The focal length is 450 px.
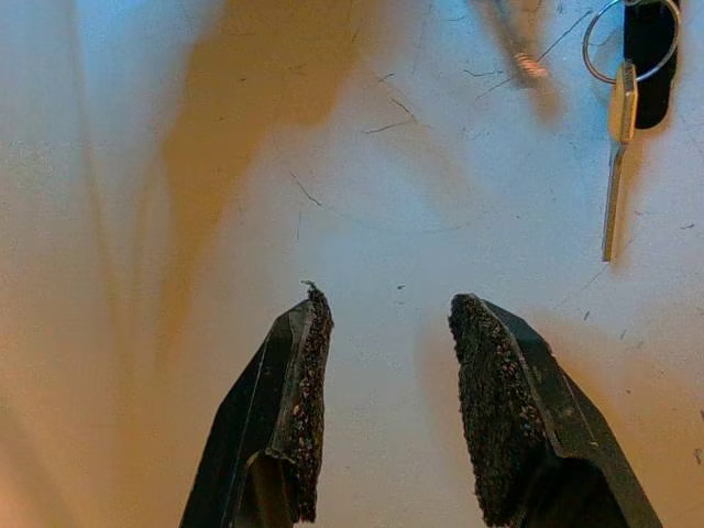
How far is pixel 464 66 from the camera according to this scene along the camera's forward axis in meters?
0.142

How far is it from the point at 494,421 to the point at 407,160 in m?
0.103

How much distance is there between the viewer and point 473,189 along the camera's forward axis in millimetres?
151

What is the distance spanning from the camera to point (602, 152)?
0.128 m

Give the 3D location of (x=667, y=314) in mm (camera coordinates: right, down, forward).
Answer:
(93, 16, 132)

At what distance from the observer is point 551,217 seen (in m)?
0.140

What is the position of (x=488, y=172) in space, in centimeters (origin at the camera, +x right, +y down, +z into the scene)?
(4.5, -2.9, 14.7)

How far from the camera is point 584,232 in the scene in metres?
0.136

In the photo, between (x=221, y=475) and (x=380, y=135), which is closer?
(x=221, y=475)

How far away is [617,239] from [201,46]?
0.573 ft

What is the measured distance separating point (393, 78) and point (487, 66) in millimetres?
32

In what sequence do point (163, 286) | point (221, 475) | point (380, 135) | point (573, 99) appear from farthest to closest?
point (163, 286) > point (380, 135) > point (573, 99) > point (221, 475)

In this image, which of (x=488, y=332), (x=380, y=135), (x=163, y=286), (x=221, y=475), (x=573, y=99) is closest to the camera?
(x=221, y=475)

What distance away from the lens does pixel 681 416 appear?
0.446 ft

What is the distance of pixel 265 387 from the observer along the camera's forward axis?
78mm

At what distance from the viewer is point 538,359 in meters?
0.080

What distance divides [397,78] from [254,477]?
5.22 inches

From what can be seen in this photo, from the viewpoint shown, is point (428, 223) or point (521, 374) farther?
point (428, 223)

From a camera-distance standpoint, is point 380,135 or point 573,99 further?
point 380,135

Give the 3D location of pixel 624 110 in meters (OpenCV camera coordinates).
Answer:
(0.074, -0.040, 0.120)

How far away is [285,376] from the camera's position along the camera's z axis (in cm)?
8.0

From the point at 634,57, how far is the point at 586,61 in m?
0.011
